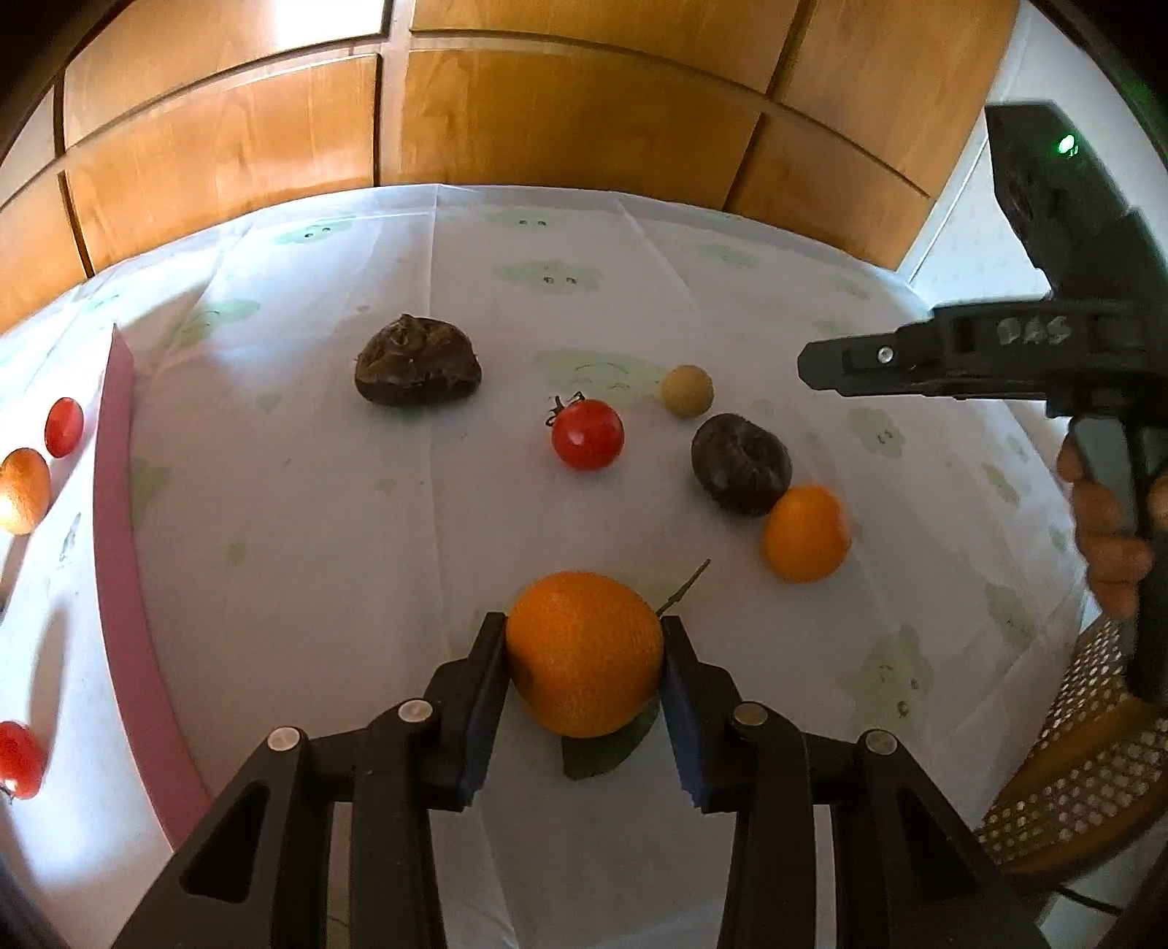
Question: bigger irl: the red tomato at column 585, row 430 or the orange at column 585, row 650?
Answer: The orange

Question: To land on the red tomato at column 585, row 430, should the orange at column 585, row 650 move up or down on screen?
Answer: Up

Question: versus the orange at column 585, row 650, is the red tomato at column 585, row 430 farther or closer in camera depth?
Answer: Farther

